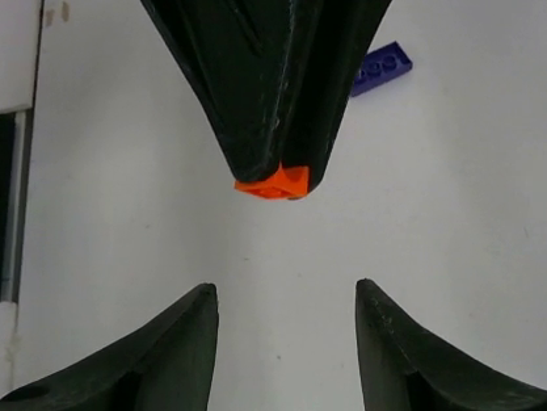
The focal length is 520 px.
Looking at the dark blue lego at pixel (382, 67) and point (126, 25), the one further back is point (126, 25).
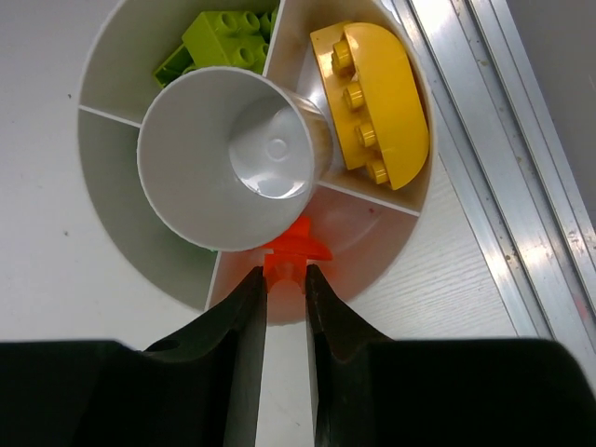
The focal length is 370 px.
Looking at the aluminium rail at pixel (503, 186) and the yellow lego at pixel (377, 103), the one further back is the aluminium rail.
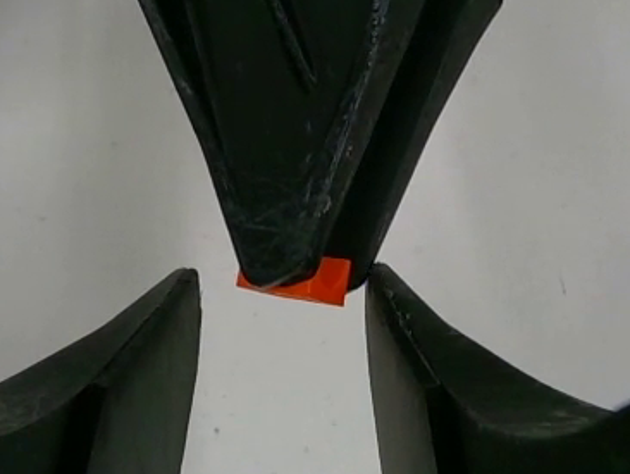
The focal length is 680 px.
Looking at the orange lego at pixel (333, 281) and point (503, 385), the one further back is the orange lego at pixel (333, 281).
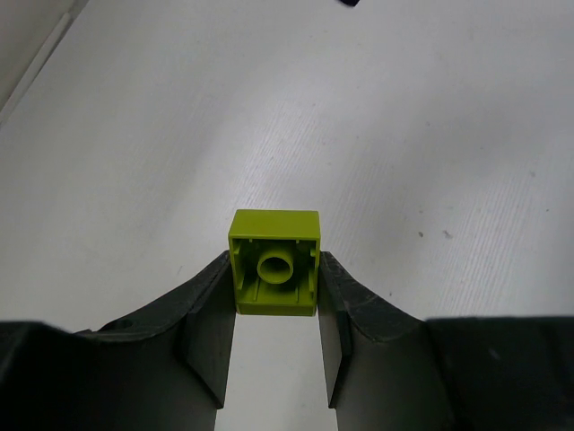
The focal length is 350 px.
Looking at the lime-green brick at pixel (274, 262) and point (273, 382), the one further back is point (273, 382).
